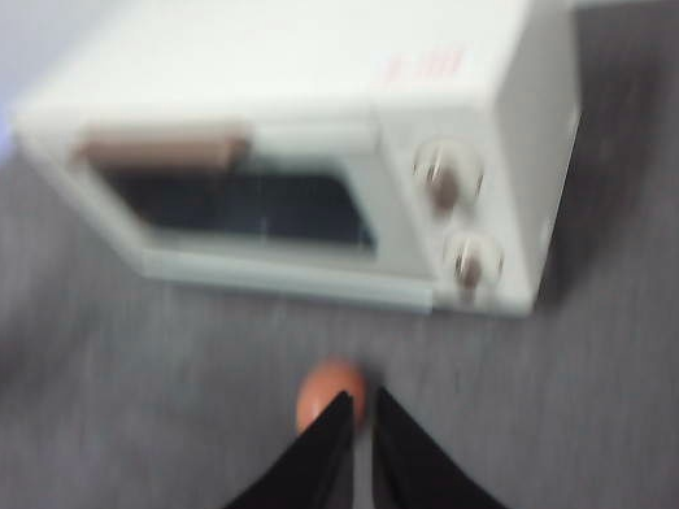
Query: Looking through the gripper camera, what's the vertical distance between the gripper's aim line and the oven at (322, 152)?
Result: up 1.2 cm
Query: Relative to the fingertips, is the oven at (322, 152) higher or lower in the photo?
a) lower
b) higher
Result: b
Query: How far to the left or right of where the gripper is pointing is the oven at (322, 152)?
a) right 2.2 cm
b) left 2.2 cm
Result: b
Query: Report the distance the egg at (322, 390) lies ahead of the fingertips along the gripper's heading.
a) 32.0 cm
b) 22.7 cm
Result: b
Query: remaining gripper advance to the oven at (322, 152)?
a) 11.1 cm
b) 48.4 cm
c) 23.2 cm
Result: c
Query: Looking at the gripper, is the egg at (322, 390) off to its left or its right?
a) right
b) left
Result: b
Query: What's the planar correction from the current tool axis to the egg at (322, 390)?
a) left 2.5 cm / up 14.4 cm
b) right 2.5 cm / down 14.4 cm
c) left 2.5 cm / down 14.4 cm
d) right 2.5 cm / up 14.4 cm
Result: c
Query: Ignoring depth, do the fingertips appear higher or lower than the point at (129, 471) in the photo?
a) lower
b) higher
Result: b
